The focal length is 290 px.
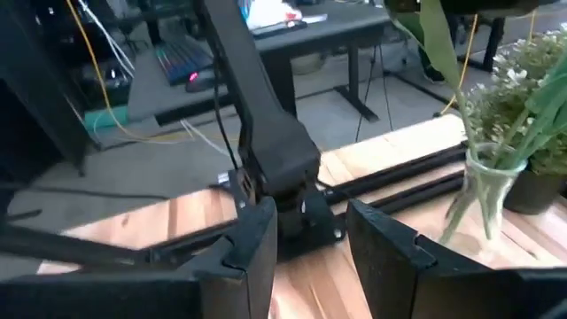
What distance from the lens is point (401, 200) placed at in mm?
409

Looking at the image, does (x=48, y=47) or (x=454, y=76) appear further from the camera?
(x=48, y=47)

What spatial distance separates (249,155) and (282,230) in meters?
0.115

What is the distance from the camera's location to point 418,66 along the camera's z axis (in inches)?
115.66

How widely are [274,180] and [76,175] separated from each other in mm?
2511

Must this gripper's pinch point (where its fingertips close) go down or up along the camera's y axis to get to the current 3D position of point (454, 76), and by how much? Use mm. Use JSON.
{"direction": "up", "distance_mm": 83}

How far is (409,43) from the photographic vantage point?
9.932ft

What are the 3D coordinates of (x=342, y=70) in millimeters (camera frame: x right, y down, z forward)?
(579, -968, 3126)

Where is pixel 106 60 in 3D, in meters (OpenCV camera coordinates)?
(-1.889, -1.020, 2.943)

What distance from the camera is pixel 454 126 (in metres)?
0.558

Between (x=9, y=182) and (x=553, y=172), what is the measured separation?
9.474ft

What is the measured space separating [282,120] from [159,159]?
7.136 ft

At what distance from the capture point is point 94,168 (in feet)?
7.358

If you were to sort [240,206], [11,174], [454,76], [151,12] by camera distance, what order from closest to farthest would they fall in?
[454,76] < [240,206] < [11,174] < [151,12]

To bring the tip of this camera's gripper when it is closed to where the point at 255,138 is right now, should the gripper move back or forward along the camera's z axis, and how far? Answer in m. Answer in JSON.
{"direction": "forward", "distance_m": 0.176}

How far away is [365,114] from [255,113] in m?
2.159

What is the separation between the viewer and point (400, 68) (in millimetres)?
2933

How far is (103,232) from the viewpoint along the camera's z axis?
46.0 cm

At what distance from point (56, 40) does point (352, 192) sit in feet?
11.296

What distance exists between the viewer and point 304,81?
3.033 metres

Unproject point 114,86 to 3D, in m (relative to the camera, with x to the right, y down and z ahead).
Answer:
(-1.894, -0.791, 3.090)

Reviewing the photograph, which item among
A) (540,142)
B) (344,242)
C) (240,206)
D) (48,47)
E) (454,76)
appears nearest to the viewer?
(454,76)

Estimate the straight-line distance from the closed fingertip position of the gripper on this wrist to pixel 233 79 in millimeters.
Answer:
211

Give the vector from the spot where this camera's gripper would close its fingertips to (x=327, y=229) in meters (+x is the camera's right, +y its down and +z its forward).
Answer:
(0.038, 0.072, 0.258)

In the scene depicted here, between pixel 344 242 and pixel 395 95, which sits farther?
pixel 395 95

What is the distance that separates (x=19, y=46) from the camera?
2.035 metres

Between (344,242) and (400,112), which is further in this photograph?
(400,112)
